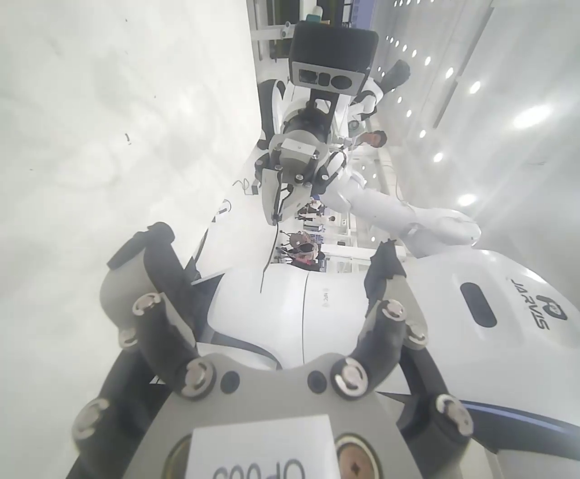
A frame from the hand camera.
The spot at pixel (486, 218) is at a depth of 13 ft.
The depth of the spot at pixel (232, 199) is 7 ft.
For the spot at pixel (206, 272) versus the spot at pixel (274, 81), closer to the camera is the spot at pixel (206, 272).
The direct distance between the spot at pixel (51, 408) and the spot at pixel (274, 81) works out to 8 ft.
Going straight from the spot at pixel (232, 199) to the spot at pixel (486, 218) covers 16 ft.
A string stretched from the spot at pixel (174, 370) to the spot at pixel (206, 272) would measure 6 ft.
